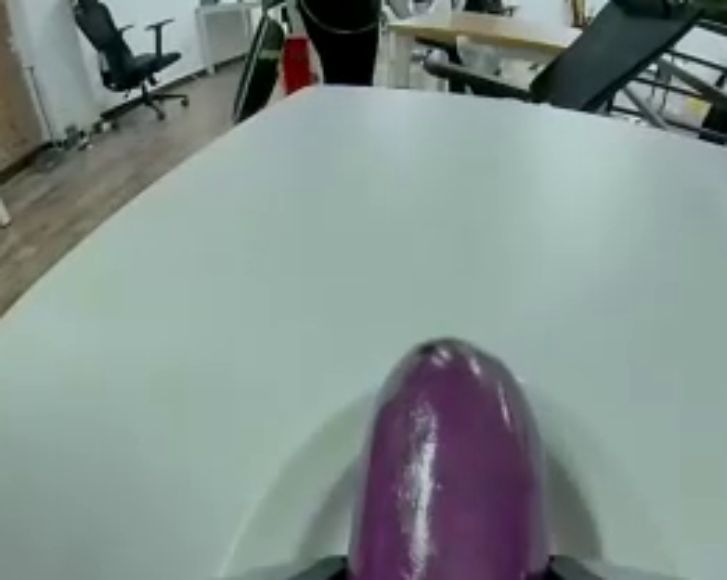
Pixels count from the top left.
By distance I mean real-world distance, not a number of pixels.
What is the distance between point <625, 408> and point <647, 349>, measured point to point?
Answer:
They're about 44 millimeters apart.
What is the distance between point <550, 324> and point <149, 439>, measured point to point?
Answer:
They're about 188 millimeters apart.
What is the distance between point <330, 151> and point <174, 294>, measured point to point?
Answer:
They're about 197 millimeters apart.
